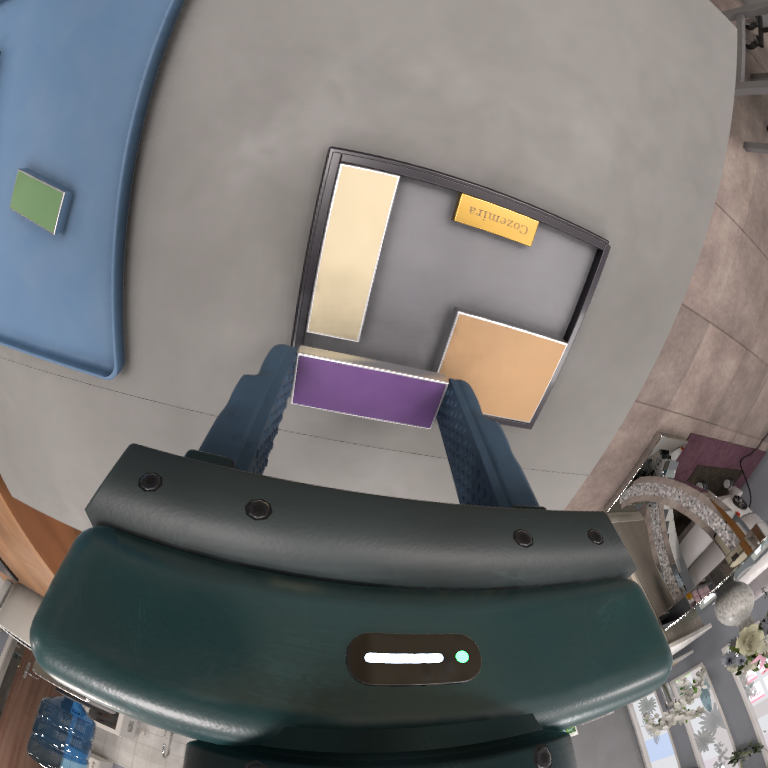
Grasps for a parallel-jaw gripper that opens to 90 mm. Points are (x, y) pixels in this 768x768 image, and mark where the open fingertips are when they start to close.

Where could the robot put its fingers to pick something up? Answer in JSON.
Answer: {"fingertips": [[34, 236], [53, 158]]}

